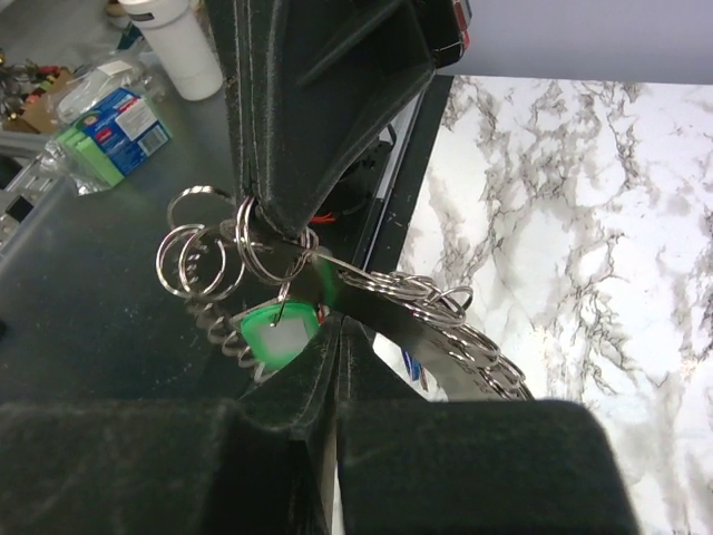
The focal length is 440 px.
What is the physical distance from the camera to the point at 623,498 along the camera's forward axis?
3.0 cm

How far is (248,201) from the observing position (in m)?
0.105

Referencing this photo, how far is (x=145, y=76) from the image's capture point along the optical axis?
67.5 centimetres

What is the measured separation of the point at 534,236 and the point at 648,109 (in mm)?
240

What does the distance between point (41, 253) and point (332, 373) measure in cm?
63.3

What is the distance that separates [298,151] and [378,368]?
54mm

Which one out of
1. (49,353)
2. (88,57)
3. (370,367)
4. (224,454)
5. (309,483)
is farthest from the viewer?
(88,57)

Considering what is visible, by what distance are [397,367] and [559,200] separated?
0.856 feet

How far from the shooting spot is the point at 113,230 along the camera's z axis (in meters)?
0.578

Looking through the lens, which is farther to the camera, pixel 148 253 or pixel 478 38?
pixel 478 38

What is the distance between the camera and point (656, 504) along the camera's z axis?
32.5cm

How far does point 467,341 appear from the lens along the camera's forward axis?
0.159m

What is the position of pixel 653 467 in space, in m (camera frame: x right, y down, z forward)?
(0.229, 0.154, 0.337)

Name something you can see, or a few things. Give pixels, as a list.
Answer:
- pale green key [277, 331]

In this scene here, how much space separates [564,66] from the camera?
1.963 feet

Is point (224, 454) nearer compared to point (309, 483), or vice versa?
point (224, 454)

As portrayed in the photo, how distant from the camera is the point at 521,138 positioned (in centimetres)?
53.9

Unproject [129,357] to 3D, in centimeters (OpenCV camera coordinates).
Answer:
(-24.9, 9.5, 47.1)
